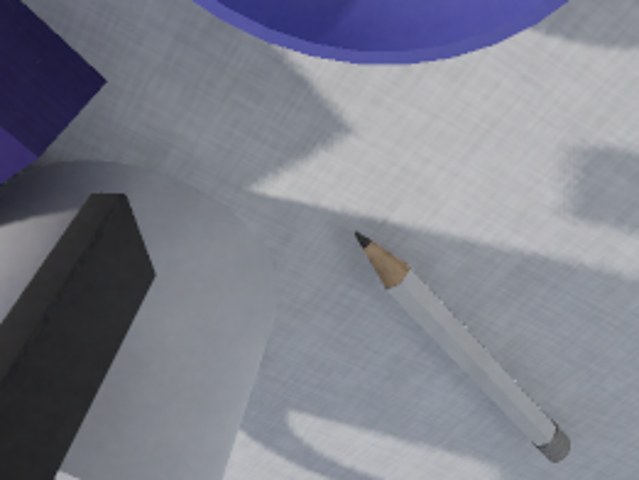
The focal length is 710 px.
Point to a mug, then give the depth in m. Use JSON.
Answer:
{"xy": [126, 439], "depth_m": 0.158}

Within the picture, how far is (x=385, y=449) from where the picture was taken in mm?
273

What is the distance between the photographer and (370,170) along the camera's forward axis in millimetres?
188

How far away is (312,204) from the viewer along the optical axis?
0.656 feet

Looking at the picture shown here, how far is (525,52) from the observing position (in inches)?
6.13

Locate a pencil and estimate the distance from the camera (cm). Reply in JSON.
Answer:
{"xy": [466, 351], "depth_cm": 21.6}
